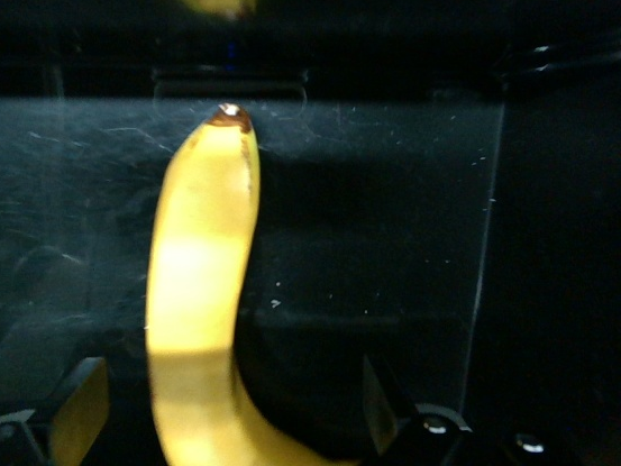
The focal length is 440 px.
In the tool frame, the banana located at (200,299) is offset from the fingertips by 0 in to the left, 1 in up and 0 in back.
